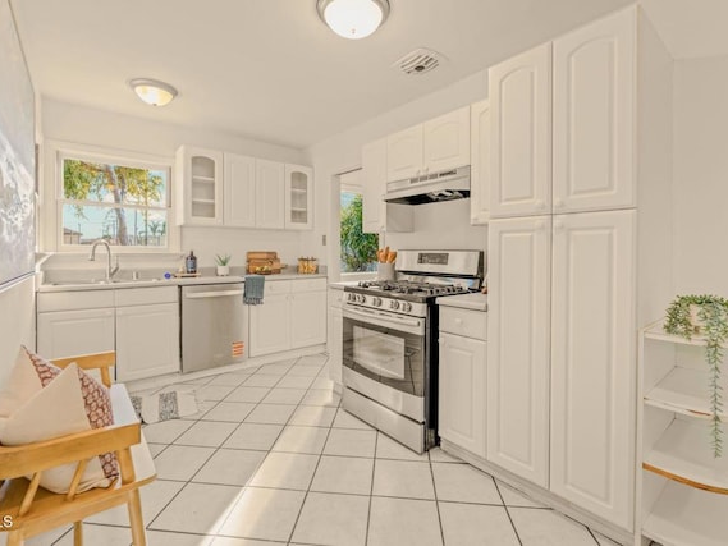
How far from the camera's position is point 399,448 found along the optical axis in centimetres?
242

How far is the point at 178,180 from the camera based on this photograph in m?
4.15

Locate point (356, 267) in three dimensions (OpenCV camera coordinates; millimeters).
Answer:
(-107, -74, 5661)

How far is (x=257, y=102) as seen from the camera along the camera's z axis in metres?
3.61

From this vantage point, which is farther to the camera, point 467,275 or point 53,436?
point 467,275

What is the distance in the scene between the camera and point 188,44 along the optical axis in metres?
2.58

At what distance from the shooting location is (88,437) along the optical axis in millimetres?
1105

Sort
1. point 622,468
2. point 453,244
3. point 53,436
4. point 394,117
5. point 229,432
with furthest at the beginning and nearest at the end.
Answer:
point 394,117 > point 453,244 > point 229,432 > point 622,468 > point 53,436

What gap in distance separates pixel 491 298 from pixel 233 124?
346 centimetres

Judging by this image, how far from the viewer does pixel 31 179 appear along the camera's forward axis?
2067 millimetres

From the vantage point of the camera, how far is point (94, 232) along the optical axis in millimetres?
3862

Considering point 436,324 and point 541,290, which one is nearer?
point 541,290

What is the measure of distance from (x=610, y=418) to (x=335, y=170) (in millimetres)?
3728

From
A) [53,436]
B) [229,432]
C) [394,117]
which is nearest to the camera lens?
[53,436]

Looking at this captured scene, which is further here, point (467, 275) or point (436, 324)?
point (467, 275)

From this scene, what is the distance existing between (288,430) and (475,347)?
1.41 meters

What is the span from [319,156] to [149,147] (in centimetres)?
186

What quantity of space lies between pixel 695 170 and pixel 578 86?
2.41ft

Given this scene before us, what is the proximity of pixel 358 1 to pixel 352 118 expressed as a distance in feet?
6.29

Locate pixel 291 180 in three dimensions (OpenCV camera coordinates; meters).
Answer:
(-0.89, -1.12, 4.76)

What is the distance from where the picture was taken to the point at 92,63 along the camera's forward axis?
2866 mm

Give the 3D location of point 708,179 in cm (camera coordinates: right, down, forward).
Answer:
(161, -44, 181)

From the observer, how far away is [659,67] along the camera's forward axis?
5.65 feet
